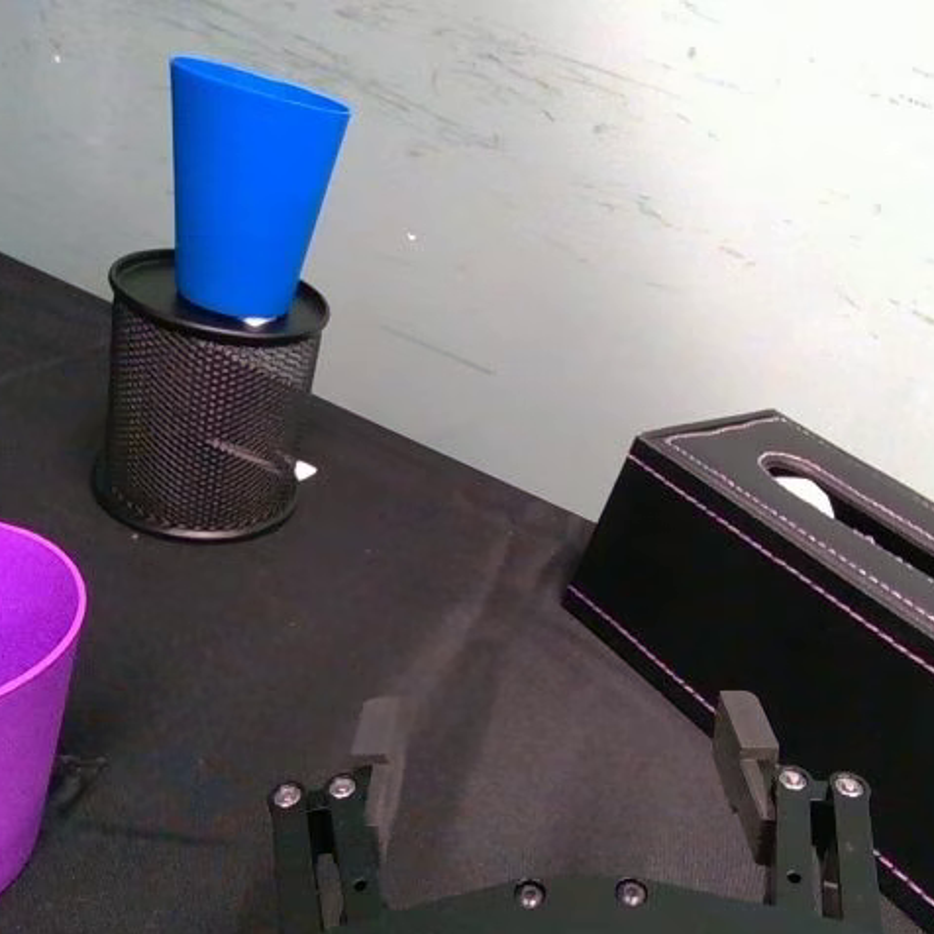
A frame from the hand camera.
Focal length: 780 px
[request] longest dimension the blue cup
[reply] 9.4 cm
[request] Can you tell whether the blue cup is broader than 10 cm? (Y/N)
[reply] N
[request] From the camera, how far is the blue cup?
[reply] 25.9 cm
